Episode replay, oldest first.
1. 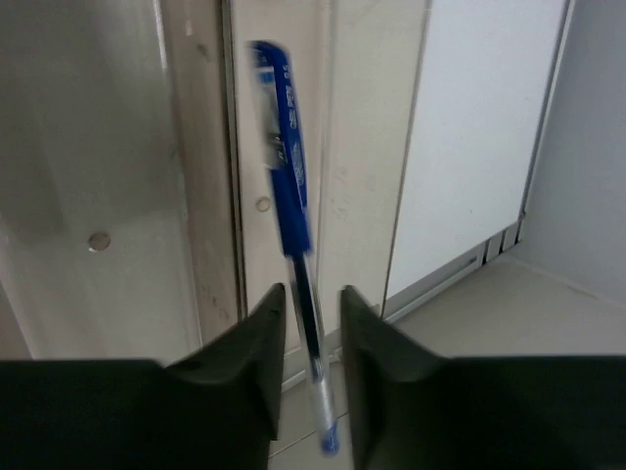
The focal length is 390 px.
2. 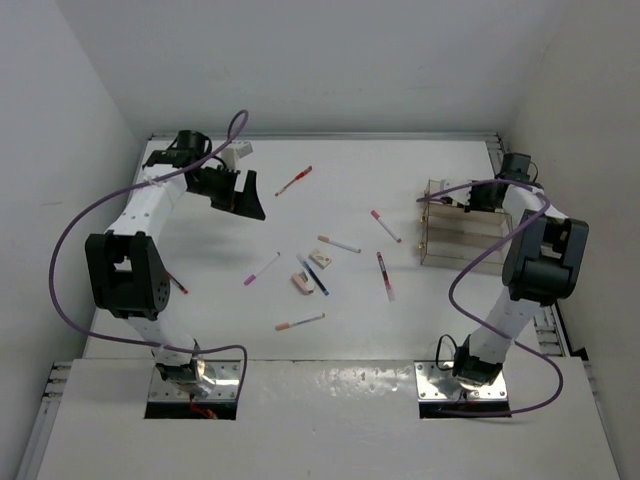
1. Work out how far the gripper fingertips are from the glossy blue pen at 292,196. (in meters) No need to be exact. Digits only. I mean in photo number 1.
0.05
